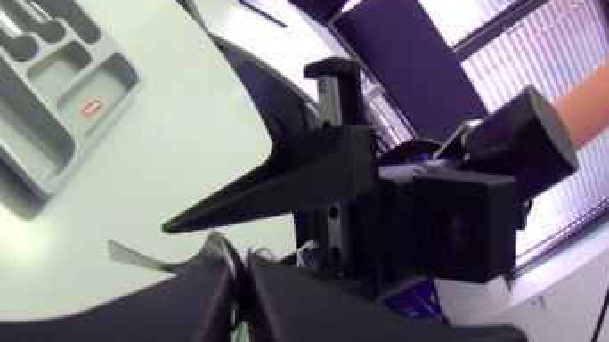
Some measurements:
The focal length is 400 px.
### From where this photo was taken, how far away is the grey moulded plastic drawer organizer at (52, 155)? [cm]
The distance from the camera to the grey moulded plastic drawer organizer at (52, 155) comes out to 38.3 cm.

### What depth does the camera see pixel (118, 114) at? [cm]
The distance from the camera to pixel (118, 114) is 46.9 cm.

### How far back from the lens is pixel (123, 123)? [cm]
Pixel (123, 123) is at a depth of 51.6 cm.

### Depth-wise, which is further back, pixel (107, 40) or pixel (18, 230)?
Depth comparison of pixel (107, 40) and pixel (18, 230): the farther is pixel (107, 40).

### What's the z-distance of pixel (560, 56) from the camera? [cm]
Pixel (560, 56) lies at roughly 246.0 cm from the camera.

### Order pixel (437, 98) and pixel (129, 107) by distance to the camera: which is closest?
Depth-wise, of pixel (437, 98) and pixel (129, 107), the nearer is pixel (129, 107).

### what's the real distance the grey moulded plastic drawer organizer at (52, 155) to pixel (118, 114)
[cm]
Measured point to point, the grey moulded plastic drawer organizer at (52, 155) and pixel (118, 114) are 11.0 cm apart.

